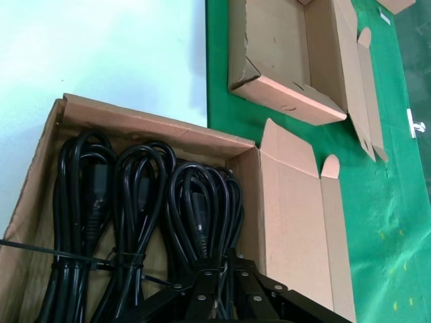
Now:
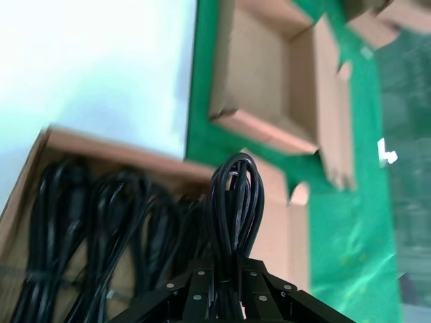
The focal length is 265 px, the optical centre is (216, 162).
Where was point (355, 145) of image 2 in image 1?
[382, 115]
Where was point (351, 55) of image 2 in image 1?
[367, 23]
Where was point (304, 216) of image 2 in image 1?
[338, 190]
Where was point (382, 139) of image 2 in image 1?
[409, 109]
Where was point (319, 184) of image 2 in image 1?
[348, 157]
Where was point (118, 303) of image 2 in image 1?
[153, 286]
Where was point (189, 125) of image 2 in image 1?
[209, 98]
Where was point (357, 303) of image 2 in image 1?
[400, 280]
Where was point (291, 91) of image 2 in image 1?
[311, 59]
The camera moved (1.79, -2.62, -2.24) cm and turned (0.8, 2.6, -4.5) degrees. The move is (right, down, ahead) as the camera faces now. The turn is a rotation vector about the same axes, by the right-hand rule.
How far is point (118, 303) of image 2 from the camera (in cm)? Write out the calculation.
Same point in image 1: (153, 286)
Lens distortion: small
Corrected for the turn = (153, 286) rotated by (-0.8, -2.6, 4.5) degrees = (130, 286)
Shift in y = 286 - 303 = -17 px
Pixels from centre = 286 - 162 = 124 px
Depth = (focal length * move down - pixels from centre * move ahead) / shift = (265 * (-2.62) - 124 * (-2.24)) / (-17) = (-694.3 - (-277.76)) / (-17) = -416.54 / (-17) = 24.5 cm
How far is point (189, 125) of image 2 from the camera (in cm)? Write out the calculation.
Same point in image 1: (209, 98)
Lens distortion: small
Corrected for the turn = (209, 98) rotated by (-0.8, -2.6, 4.5) degrees = (202, 101)
Shift in y = 101 - 125 = -24 px
Pixels from centre = 101 - 162 = -61 px
Depth = (focal length * move down - pixels from centre * move ahead) / shift = (265 * (-2.62) - (-61) * (-2.24)) / (-24) = (-694.3 - 136.64) / (-24) = -830.94 / (-24) = 34.6 cm
